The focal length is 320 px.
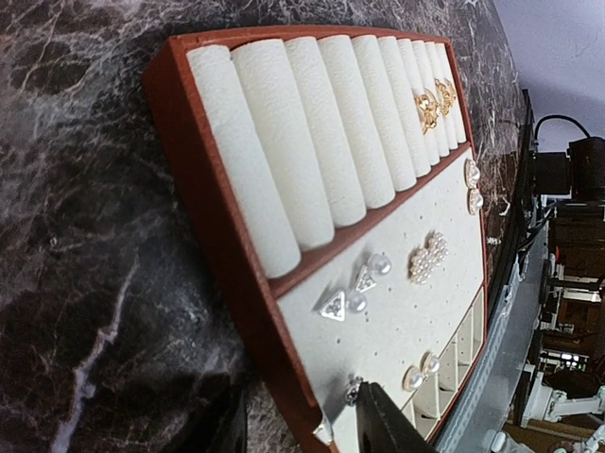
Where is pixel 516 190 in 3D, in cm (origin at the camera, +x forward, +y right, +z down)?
(34.4, 28.2, -4.7)

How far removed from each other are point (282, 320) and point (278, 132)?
45 millimetres

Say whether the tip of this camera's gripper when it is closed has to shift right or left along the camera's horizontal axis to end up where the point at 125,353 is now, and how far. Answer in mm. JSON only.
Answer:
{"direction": "left", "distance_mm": 47}

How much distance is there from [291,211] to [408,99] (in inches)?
2.82

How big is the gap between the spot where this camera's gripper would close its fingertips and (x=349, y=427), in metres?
0.02

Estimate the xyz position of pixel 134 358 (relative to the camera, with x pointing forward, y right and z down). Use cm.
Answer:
(7.4, -4.2, 3.5)

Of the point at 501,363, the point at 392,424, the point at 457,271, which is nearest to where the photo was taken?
the point at 392,424

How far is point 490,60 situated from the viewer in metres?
0.28

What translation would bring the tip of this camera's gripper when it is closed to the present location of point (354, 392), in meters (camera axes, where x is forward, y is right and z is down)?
(0.005, 0.017, 0.001)

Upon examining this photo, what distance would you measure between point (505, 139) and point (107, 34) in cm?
37.9

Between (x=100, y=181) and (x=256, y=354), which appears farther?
(x=256, y=354)

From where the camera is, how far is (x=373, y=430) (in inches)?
2.85

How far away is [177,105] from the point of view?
62 mm

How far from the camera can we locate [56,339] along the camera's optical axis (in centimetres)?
6.1

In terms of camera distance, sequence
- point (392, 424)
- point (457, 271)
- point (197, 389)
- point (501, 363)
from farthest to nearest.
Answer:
point (501, 363)
point (457, 271)
point (197, 389)
point (392, 424)

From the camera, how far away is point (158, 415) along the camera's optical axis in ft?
0.26

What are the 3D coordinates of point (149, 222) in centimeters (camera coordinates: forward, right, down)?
(7.7, -3.7, -0.1)

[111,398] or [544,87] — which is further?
[544,87]

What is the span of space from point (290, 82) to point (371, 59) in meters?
0.04

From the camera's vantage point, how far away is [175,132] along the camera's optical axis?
6.8 cm

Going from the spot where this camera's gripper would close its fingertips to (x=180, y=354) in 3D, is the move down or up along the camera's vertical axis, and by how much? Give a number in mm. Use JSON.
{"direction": "up", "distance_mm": 18}

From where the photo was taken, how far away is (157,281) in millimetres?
79

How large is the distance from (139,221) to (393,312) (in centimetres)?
8.8

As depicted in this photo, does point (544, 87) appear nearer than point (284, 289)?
No

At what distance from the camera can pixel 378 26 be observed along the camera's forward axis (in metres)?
0.14

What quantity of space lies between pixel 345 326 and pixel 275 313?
0.092ft

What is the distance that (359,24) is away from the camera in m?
0.13
